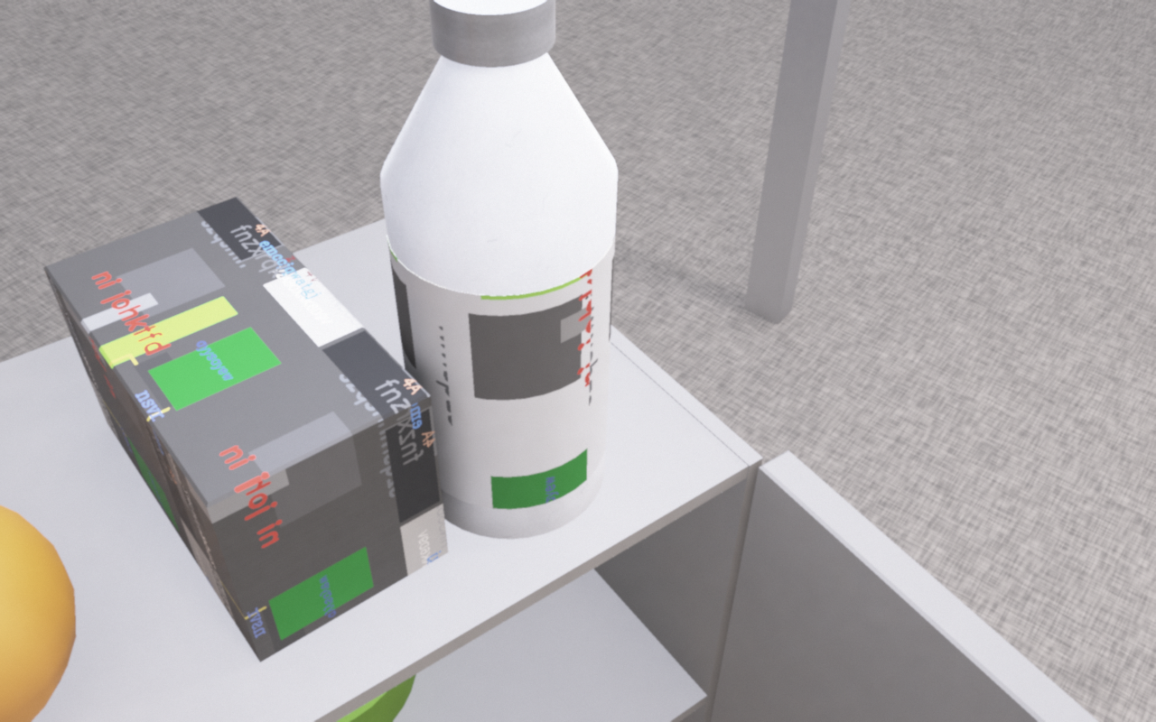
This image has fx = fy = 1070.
straight-line distance the surface at 841,665 to the surface at 769,222: 1802 mm
farther from camera (the bottle seen at 505,270 vs the surface at 769,222): the surface at 769,222
the box seen at 257,418 depth estimate: 283 mm
the surface at 1039,658 depth value: 1670 mm
true distance the box seen at 257,418 to the bottle seen at 505,270: 78 mm
the surface at 841,665 distance to camera: 374 mm
depth of the surface at 523,587: 329 mm
